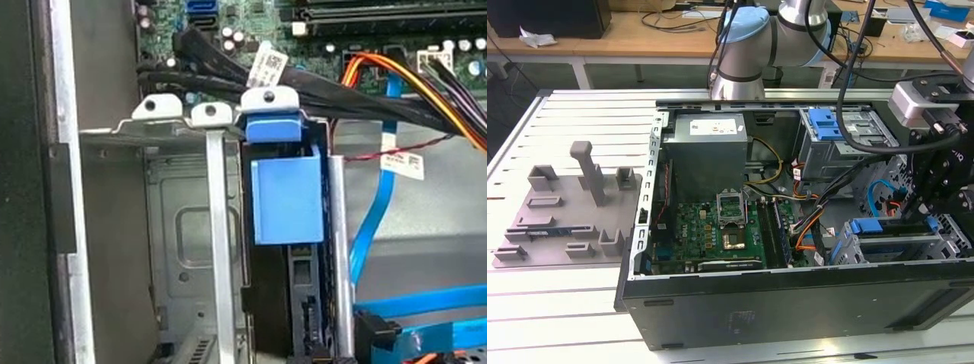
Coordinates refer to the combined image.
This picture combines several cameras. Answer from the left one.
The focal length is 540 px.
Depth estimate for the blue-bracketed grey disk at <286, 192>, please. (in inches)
6.4 inches.

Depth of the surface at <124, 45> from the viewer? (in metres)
0.277 metres.

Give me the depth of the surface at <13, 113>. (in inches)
6.0 inches.

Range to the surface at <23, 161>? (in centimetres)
15.3 centimetres.

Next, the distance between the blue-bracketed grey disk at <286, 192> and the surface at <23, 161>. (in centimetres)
7.5 centimetres.

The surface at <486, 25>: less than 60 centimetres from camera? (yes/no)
Yes.

